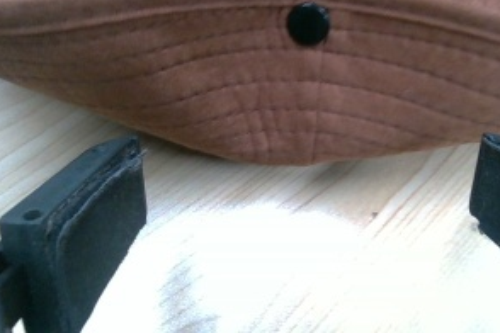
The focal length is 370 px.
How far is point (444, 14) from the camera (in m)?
0.082
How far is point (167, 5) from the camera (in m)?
0.083
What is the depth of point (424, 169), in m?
0.158
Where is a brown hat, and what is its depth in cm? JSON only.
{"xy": [300, 45], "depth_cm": 10.5}
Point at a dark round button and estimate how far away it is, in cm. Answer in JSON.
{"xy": [310, 21], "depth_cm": 8.8}
